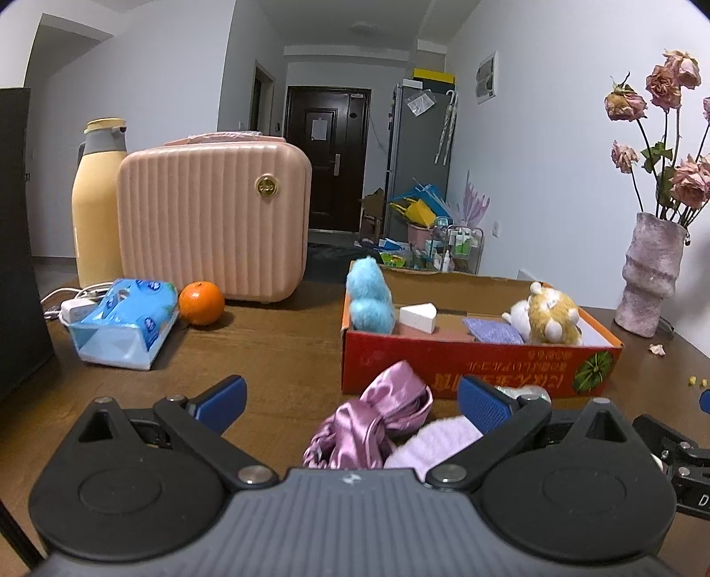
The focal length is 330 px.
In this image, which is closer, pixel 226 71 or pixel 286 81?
pixel 226 71

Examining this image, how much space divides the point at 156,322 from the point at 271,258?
17.9 centimetres

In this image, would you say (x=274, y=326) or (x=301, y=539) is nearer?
(x=301, y=539)

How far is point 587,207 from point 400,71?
4001 mm

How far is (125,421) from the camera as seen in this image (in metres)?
0.07

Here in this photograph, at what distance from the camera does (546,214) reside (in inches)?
48.26

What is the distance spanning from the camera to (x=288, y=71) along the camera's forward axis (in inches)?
150.13

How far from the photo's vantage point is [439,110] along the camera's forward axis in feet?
8.38

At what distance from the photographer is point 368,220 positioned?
4.34 m

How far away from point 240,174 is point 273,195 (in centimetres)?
5.3

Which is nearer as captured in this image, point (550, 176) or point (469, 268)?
point (550, 176)

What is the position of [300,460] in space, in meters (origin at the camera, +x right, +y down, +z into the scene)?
(-0.040, 0.124, 0.227)

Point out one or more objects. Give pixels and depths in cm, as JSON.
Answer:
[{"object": "red box", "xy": [479, 364], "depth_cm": 28.9}, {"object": "satin scrunchie", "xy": [377, 422], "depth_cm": 20.2}]

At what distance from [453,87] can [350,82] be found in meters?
1.97

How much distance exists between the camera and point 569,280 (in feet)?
3.46

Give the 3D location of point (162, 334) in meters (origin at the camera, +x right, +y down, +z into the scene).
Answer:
(-0.218, 0.043, 0.332)

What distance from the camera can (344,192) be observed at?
4557mm

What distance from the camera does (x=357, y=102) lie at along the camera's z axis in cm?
404.6
